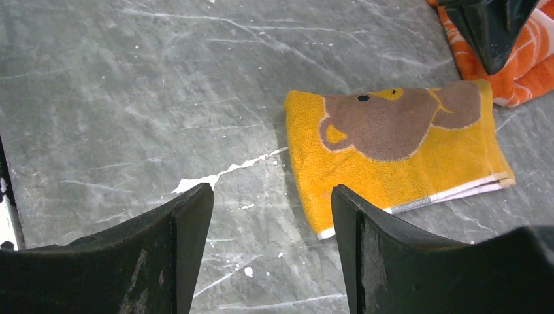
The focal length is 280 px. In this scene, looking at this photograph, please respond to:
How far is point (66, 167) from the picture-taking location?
22.0cm

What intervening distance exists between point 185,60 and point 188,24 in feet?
0.154

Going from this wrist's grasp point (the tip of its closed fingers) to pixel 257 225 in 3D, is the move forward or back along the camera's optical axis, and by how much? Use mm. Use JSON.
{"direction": "forward", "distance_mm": 89}

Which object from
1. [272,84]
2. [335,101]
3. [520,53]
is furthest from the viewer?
[520,53]

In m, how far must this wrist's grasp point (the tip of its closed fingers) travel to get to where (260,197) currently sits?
0.101

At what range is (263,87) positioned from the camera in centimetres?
29.1

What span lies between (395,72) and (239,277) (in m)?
0.289

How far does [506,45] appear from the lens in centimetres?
26.3

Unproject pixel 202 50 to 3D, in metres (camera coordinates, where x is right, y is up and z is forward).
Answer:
(-0.082, 0.108, 0.290)

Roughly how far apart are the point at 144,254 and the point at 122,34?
0.272m

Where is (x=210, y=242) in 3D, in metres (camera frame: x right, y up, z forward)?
(-0.057, -0.069, 0.225)

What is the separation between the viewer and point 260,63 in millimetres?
301

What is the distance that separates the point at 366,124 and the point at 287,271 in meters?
0.152

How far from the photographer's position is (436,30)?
15.51 inches

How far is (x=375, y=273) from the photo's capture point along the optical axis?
0.256 ft

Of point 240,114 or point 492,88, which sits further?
point 492,88

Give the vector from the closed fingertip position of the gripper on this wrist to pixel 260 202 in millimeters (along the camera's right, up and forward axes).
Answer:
(-13, -22, 97)

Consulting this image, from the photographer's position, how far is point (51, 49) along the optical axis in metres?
0.252

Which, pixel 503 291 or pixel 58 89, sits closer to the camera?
pixel 503 291

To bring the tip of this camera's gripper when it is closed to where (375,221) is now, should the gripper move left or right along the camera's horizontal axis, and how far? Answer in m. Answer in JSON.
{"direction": "right", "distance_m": 0.035}

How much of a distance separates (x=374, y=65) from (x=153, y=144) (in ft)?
0.855

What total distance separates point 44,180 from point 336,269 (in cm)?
24.2

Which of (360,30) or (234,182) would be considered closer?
(234,182)

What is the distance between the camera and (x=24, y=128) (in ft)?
0.731

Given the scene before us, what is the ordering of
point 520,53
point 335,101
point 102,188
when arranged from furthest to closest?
point 520,53, point 335,101, point 102,188

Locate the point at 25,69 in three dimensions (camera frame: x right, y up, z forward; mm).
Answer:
(-220, 73, 240)

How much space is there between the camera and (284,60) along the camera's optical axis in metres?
0.310
